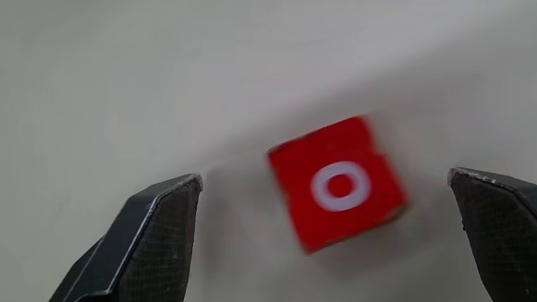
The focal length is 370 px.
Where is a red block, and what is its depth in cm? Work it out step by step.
Location: (342, 187)
Endpoints: (316, 130), (359, 232)
Size in the image = √((359 − 316)² + (232 − 130)²) = 111 px
Actual size ≈ 3.1 cm
Depth = focal length × actual size / size in the image = 370 × 3.1 / 111 = 10.3 cm
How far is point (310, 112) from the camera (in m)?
0.117
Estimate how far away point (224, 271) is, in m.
0.101
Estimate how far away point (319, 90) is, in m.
0.120
